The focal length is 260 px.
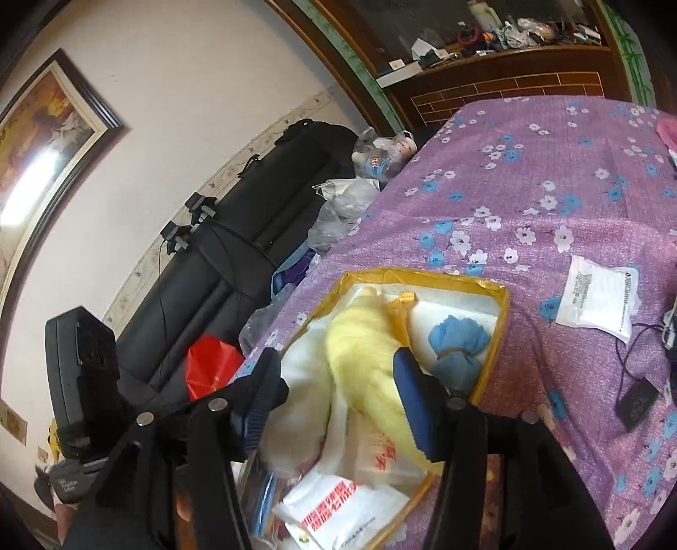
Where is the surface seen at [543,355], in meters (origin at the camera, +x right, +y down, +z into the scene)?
(0.156, 0.053, 0.145)

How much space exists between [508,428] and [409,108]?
4.981ft

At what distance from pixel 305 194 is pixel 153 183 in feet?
2.625

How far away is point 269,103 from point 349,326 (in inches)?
62.75

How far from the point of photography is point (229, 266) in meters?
1.053

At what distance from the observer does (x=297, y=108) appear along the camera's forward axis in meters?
1.342

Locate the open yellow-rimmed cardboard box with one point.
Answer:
(501, 313)

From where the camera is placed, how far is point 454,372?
152mm

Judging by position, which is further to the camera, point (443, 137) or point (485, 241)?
point (443, 137)

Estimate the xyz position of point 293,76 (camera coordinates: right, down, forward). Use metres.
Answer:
(-0.282, -1.338, 1.260)

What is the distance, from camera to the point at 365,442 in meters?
0.141

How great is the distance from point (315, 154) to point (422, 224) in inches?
43.54

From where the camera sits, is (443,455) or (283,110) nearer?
(443,455)

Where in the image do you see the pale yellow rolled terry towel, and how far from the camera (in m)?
(368,372), 0.154 m

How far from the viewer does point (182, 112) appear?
3.206 feet

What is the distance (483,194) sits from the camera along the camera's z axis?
11.59 inches

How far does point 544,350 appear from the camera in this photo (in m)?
0.147

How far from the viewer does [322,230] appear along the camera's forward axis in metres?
0.994

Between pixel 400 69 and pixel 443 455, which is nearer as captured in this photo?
pixel 443 455
